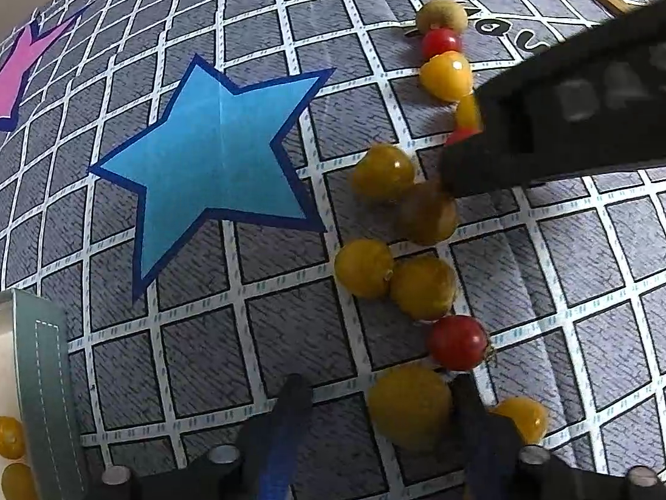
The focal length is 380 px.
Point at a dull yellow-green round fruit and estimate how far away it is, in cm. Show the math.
Position in the image: (363, 264)
Edges: (356, 296), (370, 239)
Size in the image = sqrt((370 - 356)**2 + (296 - 239)**2) = 59 px
Actual size ~ 1.9 cm
Depth = focal length * actual size / size in the image = 380 * 1.9 / 59 = 12.2 cm
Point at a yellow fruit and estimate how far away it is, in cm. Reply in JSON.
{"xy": [411, 402], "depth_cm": 10.5}
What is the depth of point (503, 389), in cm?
12.2
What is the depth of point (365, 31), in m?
0.163
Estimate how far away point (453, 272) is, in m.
0.119
